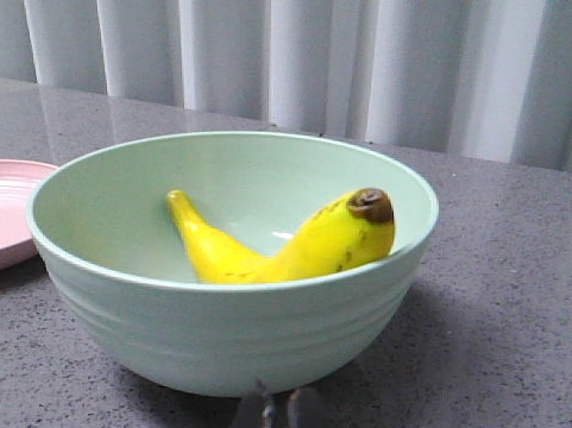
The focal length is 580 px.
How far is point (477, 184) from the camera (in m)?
0.564
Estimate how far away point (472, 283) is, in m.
0.399
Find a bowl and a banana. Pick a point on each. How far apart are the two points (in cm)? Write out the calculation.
Bowl: at (195, 338), depth: about 22.0 cm
Banana: at (349, 234), depth: about 23.1 cm
Difference across the image: about 7.2 cm
Depth difference = 23.1 - 22.0 = 1.1 cm
Straight-line distance = sqrt(difference across the image^2 + depth difference^2) = sqrt(7.2^2 + 1.1^2) = 7.3 cm
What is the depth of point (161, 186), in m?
0.365
